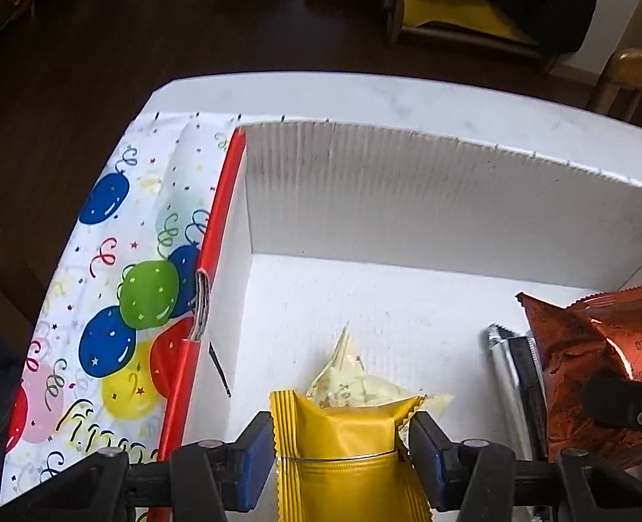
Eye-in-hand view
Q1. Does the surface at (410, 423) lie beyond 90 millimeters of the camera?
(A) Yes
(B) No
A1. (A) Yes

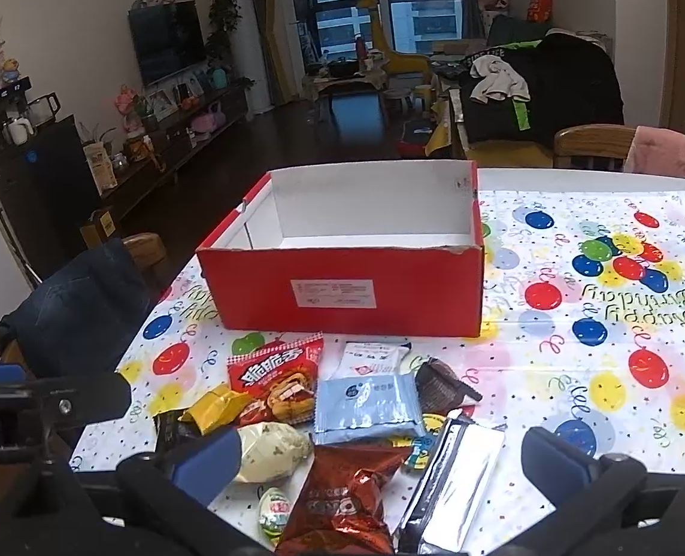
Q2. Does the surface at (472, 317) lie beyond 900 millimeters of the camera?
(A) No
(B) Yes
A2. (A) No

